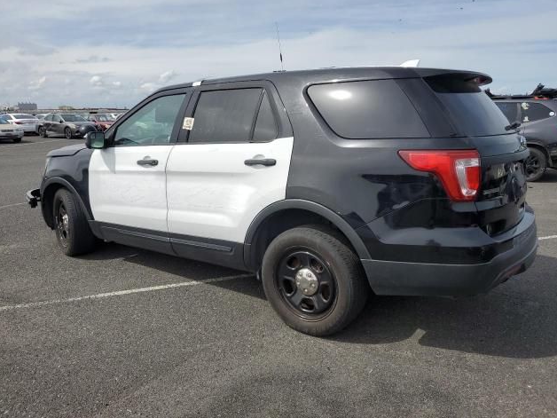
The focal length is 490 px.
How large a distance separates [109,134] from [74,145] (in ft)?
3.15

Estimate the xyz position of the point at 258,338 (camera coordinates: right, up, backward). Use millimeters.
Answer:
(-141, -914, -3458)

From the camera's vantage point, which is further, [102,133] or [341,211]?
[102,133]

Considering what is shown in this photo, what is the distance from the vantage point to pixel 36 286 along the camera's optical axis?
4543 mm

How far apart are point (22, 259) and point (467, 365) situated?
4.61 m

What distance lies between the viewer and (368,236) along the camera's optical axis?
3.07 metres

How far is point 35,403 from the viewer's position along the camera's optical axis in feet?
8.97

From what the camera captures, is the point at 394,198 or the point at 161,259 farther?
the point at 161,259

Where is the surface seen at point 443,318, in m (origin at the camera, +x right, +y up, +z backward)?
(1.25, -0.83, -3.73)

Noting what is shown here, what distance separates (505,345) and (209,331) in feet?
6.69

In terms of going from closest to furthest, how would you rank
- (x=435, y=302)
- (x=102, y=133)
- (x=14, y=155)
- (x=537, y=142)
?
(x=435, y=302), (x=102, y=133), (x=537, y=142), (x=14, y=155)

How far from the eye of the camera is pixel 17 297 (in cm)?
427

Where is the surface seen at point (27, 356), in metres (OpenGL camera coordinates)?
(-1.67, -0.98, -3.26)

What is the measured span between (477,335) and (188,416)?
6.77 feet

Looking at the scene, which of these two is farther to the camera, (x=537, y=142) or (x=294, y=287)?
(x=537, y=142)

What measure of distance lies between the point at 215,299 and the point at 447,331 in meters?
1.88

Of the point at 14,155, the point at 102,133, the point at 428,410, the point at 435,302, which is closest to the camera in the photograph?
the point at 428,410

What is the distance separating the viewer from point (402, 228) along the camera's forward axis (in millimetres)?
2975

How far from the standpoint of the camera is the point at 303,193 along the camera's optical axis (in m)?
3.29

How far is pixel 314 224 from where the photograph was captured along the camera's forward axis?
346 centimetres

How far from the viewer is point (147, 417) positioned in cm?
261

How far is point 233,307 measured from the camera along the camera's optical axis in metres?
4.00

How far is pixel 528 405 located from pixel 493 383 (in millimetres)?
232
